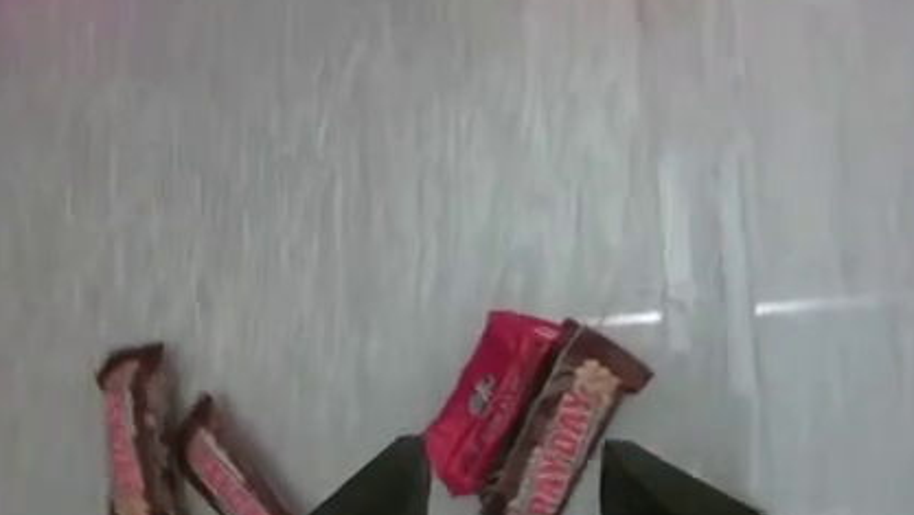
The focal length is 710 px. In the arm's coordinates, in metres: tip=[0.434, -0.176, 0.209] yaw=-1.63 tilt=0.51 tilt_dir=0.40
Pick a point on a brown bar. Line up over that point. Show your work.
Brown bar: at (538, 426)
Where the gripper would land: (588, 435)
Error right in the picture ≈ -0.019 m
Error up in the picture ≈ 0.004 m
Picture right, in the arm's axes = (cos(yaw), sin(yaw)) = (cos(-1.63), sin(-1.63)) = (-0.059, -0.998)
Picture up, in the arm's axes = (-sin(yaw), cos(yaw)) = (0.998, -0.059)
Move = error right × picture right + error up × picture up = -0.019 × (-0.059, -0.998) + 0.004 × (0.998, -0.059) = (0.005, 0.019) m
Goal = tip + move = (0.434, -0.176) + (0.005, 0.019) = (0.439, -0.157) m
Length of the move = √(0.005² + 0.019²) = 0.01965 m
Lined up before the move (within 0.02 m)? 0.01965 < 0.02, so yes
